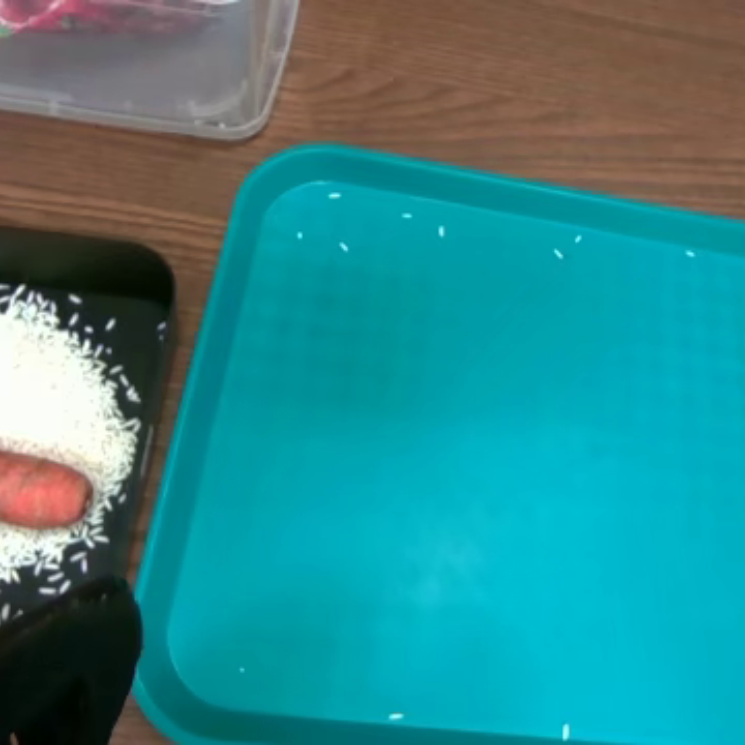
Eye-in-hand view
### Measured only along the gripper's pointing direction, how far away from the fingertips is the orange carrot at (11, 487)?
Around 157 millimeters

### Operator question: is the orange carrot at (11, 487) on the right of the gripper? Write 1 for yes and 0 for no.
0

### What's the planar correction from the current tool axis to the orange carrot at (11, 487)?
Left by 187 millimeters, then down by 92 millimeters

